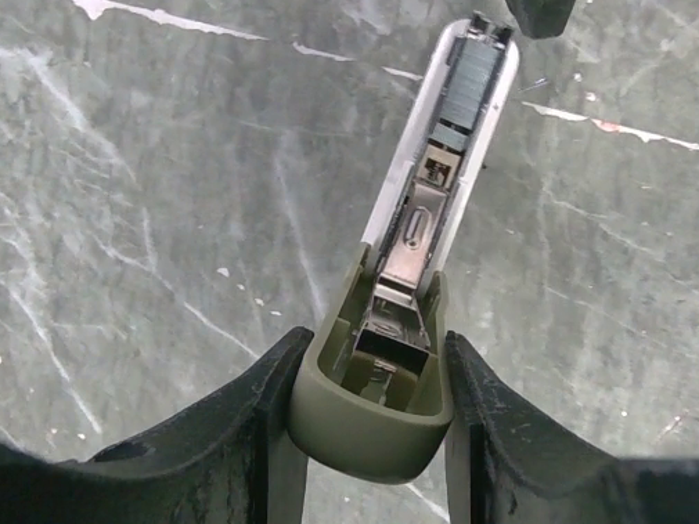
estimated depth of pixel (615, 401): 0.222 m
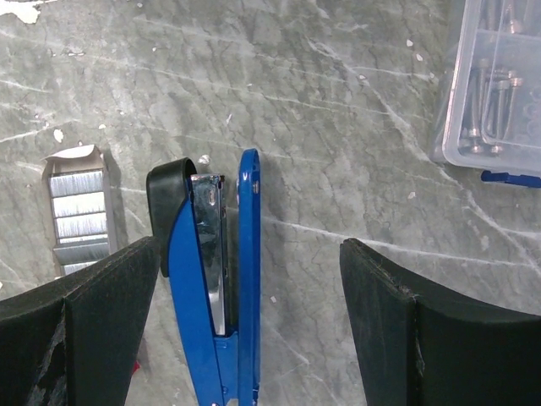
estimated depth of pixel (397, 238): 0.231 m
